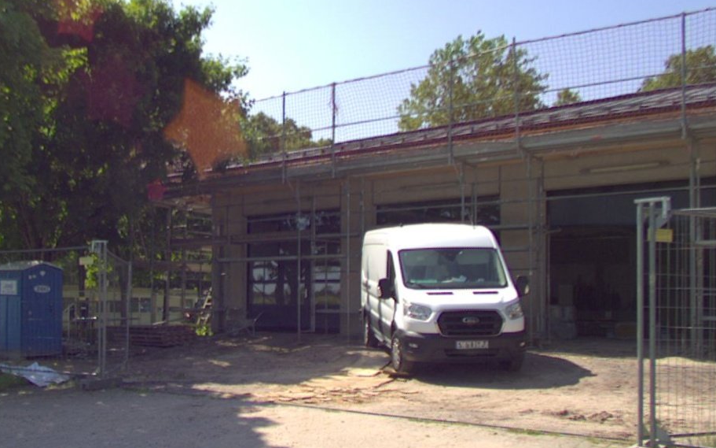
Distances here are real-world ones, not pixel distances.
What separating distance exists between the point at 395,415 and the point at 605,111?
401 inches

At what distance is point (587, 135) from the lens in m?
17.1

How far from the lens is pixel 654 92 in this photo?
16.5 metres

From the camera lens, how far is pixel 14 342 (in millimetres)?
16419

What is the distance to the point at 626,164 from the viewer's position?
62.5ft

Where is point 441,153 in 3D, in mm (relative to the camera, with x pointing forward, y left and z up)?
(18547, -1774, 1526)

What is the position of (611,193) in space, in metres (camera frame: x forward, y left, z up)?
(19.64, -5.63, 0.62)

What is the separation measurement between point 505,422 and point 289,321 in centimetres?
1570

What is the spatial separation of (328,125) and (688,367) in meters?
10.0

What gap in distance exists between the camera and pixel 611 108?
55.1ft

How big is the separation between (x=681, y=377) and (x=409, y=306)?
399cm

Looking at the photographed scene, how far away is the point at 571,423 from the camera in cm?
846

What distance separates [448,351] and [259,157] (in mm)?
10391

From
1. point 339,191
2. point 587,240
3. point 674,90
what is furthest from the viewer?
point 587,240

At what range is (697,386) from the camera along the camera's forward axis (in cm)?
1203

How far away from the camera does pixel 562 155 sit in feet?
64.7

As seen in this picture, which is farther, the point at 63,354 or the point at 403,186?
the point at 403,186

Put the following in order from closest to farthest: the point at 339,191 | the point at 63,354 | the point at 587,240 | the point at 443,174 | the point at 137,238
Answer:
the point at 63,354, the point at 443,174, the point at 339,191, the point at 137,238, the point at 587,240

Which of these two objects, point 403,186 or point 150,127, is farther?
point 403,186

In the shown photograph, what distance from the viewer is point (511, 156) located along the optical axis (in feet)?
60.8

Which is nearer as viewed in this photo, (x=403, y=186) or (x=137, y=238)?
(x=403, y=186)

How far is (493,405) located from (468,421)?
1.90 metres

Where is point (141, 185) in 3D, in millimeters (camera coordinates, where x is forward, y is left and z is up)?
(16478, 4631, 838)
